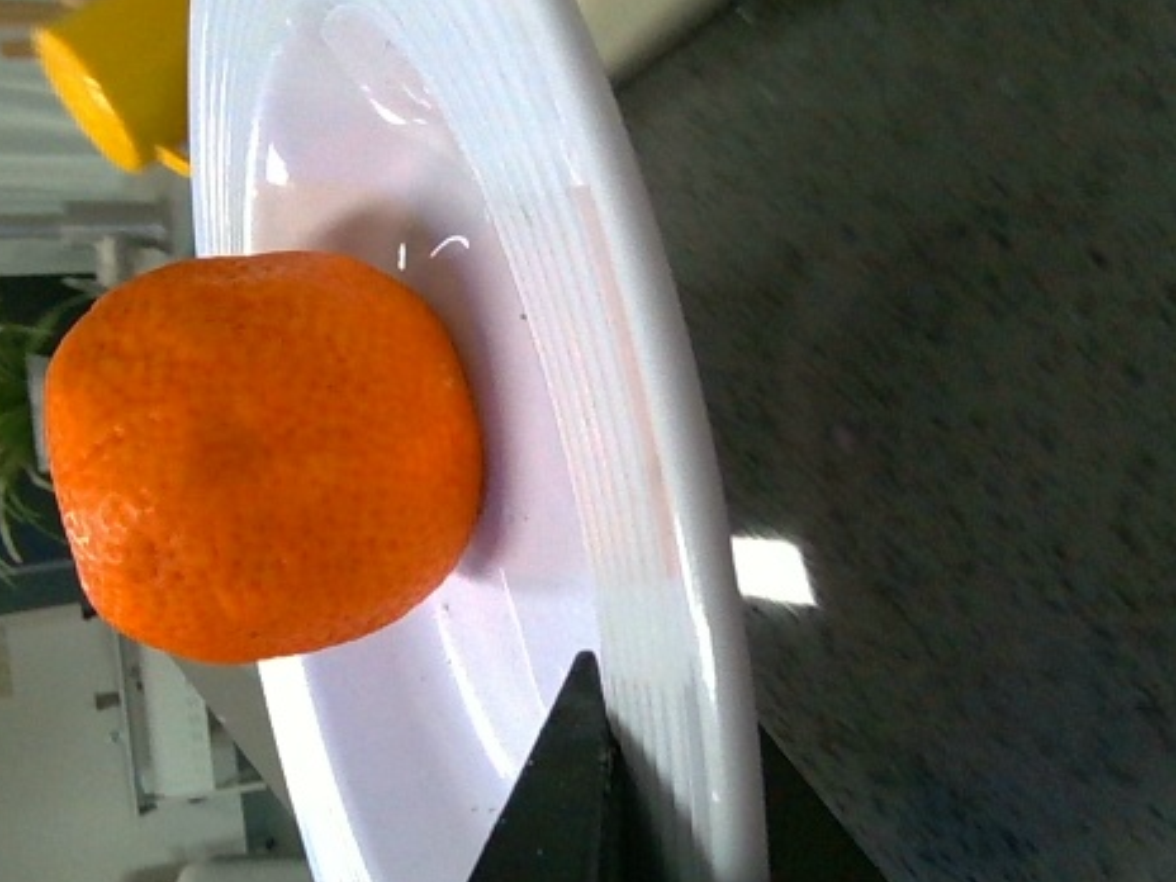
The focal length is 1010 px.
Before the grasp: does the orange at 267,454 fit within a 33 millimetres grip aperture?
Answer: nope
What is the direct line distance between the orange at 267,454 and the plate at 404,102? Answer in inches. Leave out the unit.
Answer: 2.2
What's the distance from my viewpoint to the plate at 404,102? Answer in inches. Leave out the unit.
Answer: 5.8
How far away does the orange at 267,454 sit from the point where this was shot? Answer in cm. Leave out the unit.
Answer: 13.5
